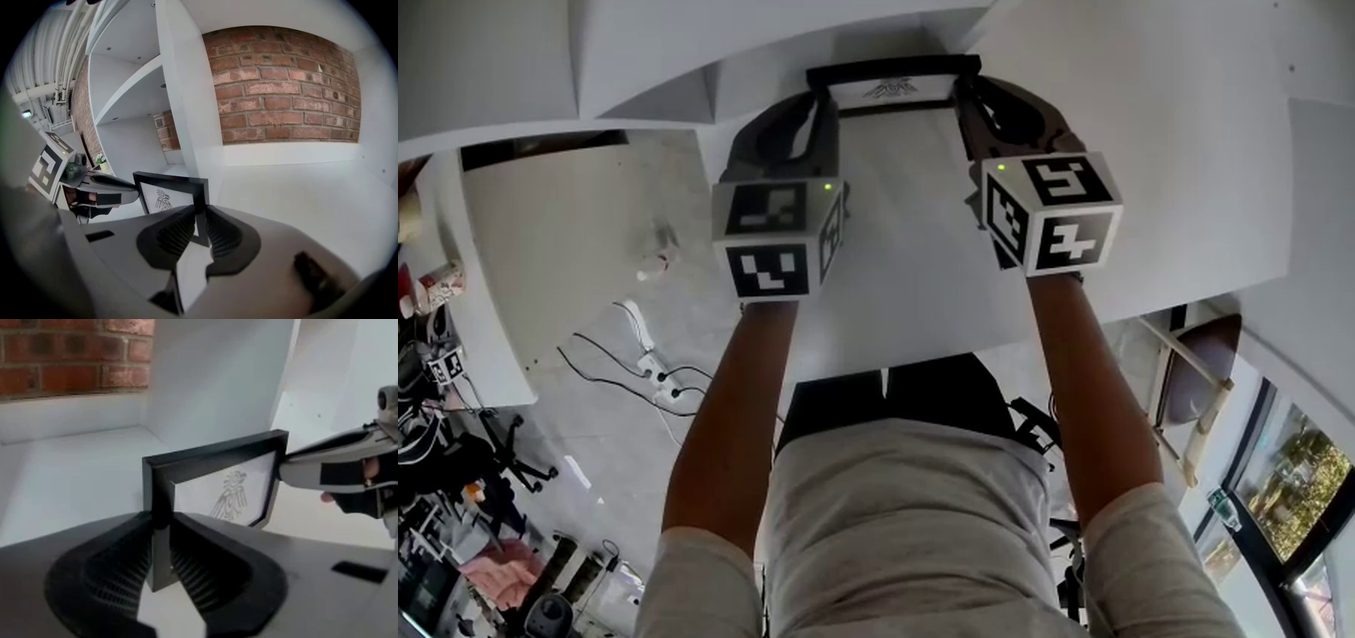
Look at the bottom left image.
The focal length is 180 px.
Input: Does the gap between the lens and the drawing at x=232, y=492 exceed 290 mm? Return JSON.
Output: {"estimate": false}
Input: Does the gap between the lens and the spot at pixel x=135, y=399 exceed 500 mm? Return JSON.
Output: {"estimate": false}
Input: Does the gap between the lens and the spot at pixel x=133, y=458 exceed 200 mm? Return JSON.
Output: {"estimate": true}
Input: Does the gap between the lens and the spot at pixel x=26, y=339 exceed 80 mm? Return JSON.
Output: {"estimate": true}
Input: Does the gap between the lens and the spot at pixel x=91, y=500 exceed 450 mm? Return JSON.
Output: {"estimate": false}
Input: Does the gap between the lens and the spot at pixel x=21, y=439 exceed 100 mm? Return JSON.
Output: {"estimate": true}
